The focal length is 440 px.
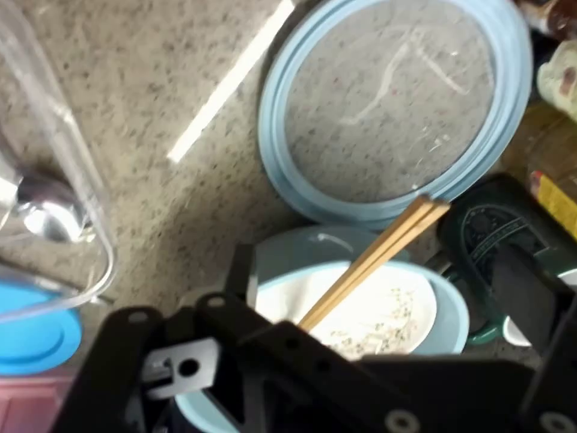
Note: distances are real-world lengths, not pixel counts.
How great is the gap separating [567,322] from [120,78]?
0.254 m

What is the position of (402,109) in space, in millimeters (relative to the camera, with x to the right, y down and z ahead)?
(80, -75, 309)

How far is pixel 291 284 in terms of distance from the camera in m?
0.369

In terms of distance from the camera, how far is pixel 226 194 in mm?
328

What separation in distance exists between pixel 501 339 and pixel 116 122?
13.87 inches

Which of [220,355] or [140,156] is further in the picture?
[140,156]

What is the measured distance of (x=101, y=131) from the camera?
0.281m

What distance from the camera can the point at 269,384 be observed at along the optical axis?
0.305ft

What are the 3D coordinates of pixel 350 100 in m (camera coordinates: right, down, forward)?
(0.042, -0.079, 0.297)

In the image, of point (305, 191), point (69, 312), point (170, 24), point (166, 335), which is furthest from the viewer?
point (69, 312)

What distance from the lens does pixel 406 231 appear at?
0.685 feet

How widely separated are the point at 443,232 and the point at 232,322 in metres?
0.307

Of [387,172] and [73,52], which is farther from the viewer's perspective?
[387,172]

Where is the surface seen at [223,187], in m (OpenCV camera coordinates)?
(-0.048, -0.021, 0.324)

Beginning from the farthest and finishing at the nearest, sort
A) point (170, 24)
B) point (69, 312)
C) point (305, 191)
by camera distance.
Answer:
point (69, 312) > point (305, 191) > point (170, 24)

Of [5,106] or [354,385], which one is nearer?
[354,385]

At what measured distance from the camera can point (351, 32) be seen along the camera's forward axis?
26.9 cm

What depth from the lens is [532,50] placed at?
280 mm

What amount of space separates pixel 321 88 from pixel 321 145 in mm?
43

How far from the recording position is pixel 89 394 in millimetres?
84

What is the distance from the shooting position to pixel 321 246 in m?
0.290

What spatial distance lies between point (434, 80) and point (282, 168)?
0.120 metres

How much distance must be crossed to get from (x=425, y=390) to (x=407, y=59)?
247 millimetres
